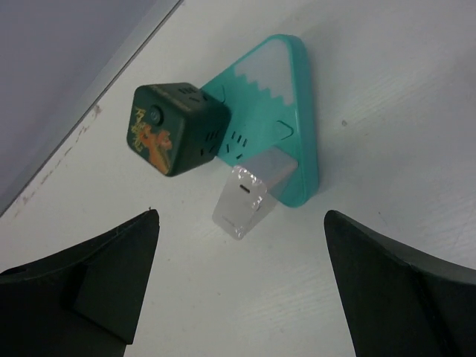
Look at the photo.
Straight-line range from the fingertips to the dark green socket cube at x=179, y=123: 92 mm.
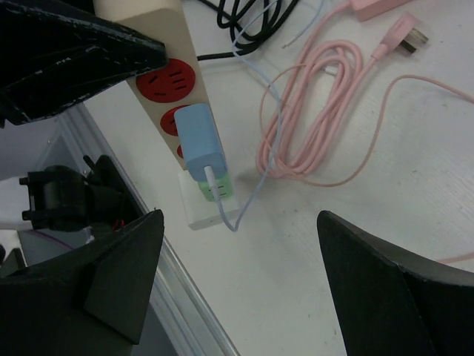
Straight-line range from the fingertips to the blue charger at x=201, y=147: 67 mm.
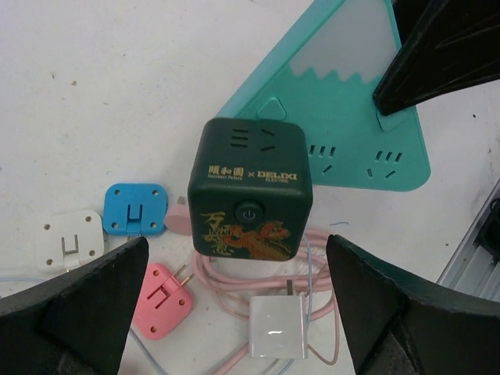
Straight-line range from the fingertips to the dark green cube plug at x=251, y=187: 34 mm.
